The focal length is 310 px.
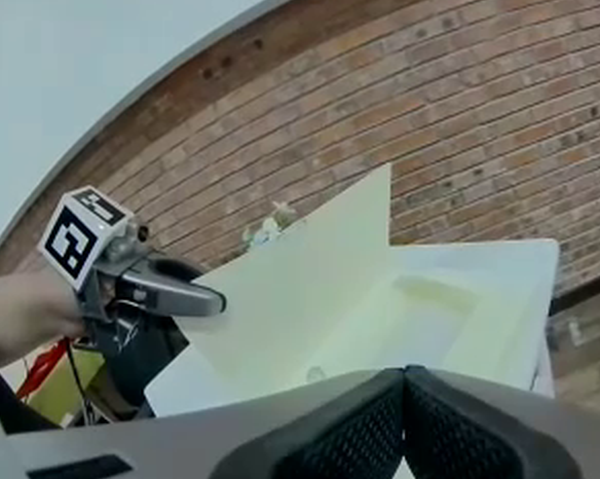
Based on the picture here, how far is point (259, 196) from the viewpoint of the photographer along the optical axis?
3.624 feet

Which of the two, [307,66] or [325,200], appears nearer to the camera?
[307,66]

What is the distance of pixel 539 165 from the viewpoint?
78.8cm

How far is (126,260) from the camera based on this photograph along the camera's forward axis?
0.329 metres

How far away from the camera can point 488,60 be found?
2.311 feet

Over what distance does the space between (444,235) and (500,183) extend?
0.865 ft

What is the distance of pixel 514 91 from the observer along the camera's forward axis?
2.352 feet

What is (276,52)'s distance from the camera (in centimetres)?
87.5

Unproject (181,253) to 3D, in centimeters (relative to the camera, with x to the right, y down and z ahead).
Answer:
(-48.2, 6.0, 131.6)

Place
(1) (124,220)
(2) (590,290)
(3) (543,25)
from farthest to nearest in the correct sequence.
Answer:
1. (2) (590,290)
2. (3) (543,25)
3. (1) (124,220)

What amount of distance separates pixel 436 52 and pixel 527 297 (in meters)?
0.753

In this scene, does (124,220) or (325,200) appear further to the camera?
(325,200)

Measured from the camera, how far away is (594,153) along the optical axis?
70.2 centimetres

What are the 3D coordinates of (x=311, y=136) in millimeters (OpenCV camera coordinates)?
(26, -321, 962)

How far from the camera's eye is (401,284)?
1.725 ft

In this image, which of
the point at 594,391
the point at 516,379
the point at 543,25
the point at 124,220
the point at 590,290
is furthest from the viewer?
the point at 590,290

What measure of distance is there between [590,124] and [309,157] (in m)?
0.955

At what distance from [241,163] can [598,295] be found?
152.5cm

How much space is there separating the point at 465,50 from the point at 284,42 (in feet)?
1.773

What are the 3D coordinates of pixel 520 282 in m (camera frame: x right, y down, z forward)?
(0.332, 0.074, 0.394)

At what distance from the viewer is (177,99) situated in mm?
1026

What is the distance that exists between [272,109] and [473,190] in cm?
70.2
